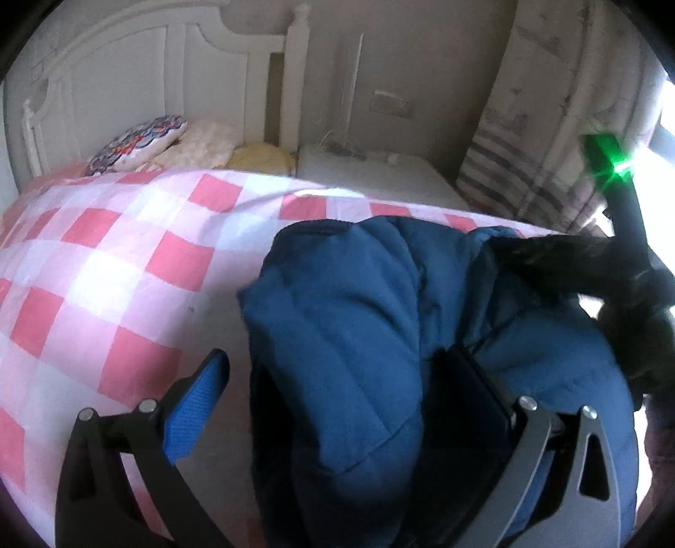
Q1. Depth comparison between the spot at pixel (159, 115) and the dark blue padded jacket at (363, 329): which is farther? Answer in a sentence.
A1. That's the spot at pixel (159, 115).

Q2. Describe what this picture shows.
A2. In a bedroom, a dark blue padded garment is held up by grippers in front of a bed with a checked cover, with a headboard, pillows and a curtain behind.

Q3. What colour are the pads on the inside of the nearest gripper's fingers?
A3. The visible pad is blue.

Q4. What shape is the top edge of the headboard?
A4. It is curved, rising in an arch towards the middle.

